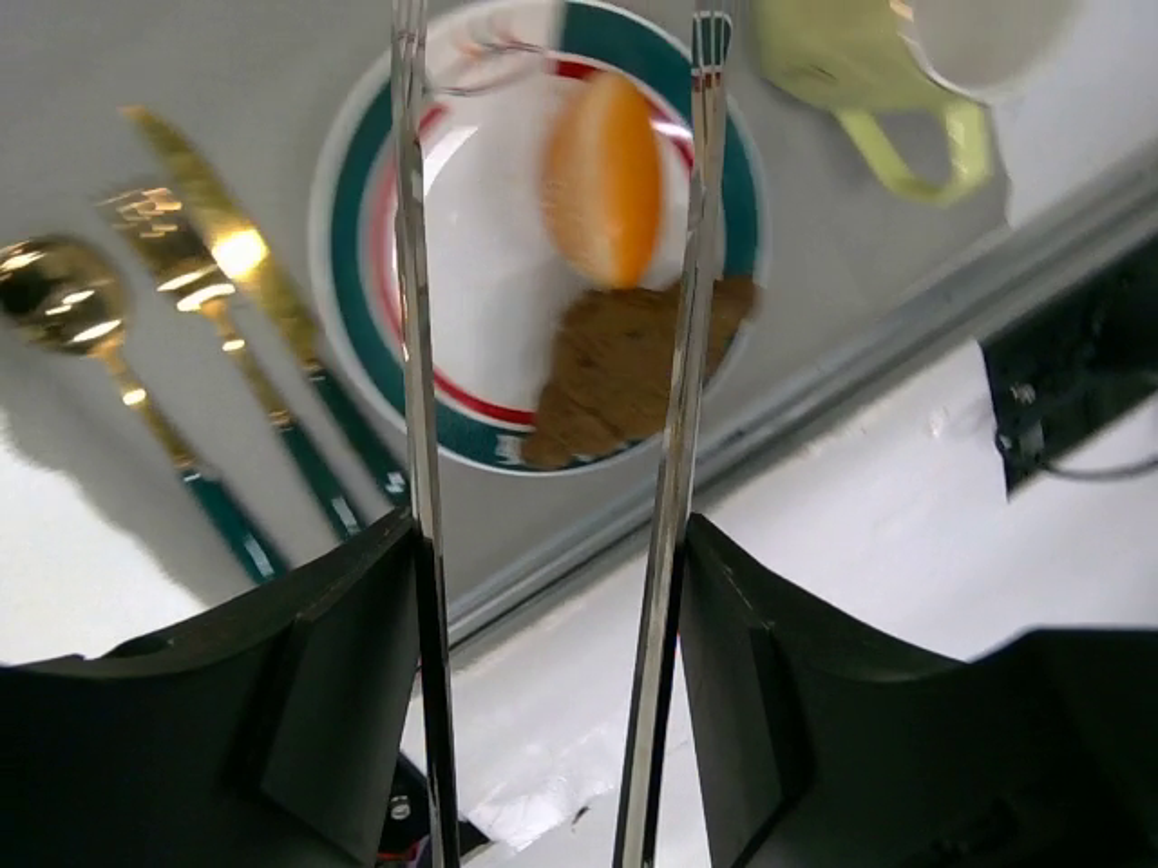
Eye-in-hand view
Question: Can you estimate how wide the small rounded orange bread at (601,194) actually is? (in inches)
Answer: 1.9 in

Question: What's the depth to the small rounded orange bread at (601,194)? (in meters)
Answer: 0.276 m

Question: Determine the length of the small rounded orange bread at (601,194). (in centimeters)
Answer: 8.2 cm

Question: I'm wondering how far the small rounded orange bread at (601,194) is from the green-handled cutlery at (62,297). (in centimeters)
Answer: 20.8 cm

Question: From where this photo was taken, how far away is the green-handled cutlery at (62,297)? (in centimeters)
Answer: 26.5 cm

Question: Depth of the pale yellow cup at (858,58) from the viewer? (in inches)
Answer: 10.2 in

